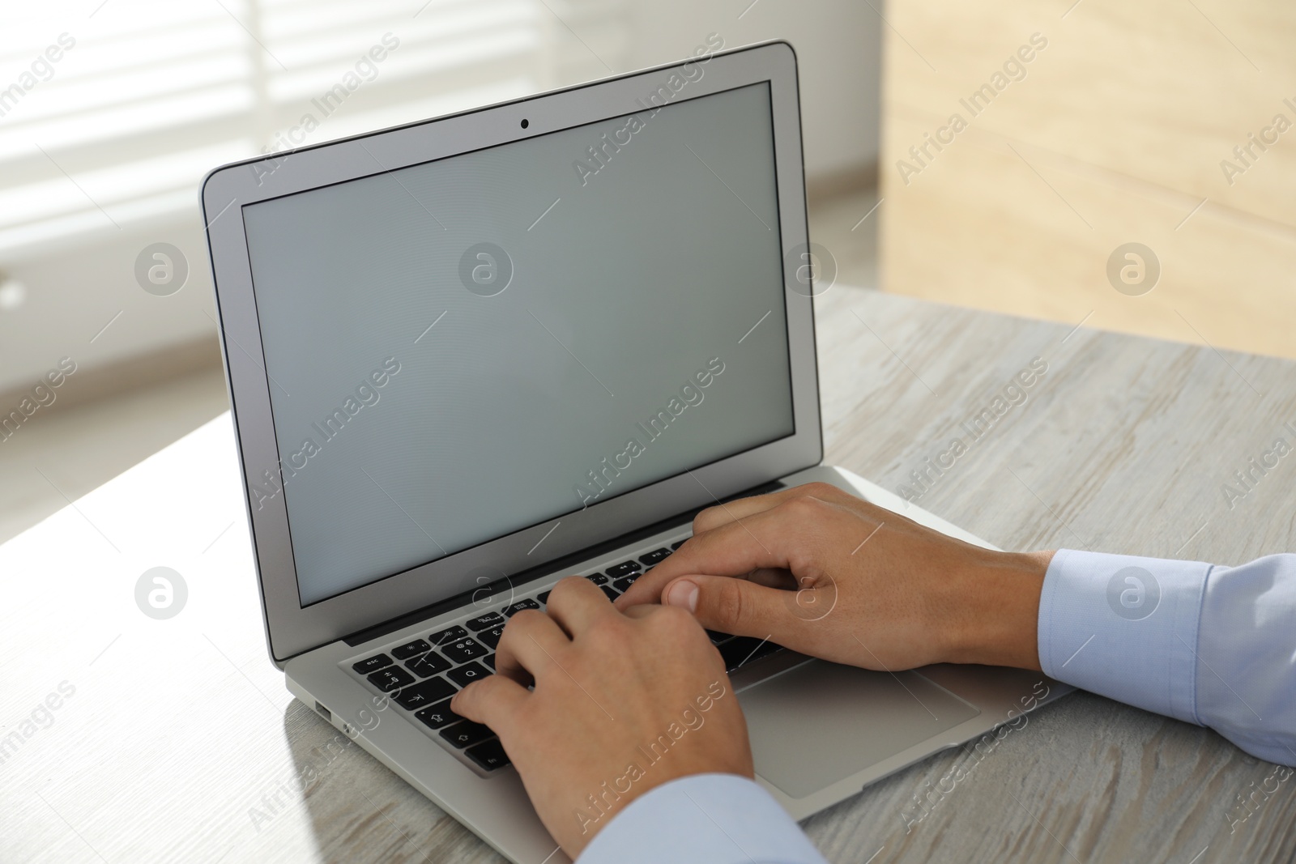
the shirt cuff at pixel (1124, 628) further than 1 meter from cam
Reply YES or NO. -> NO
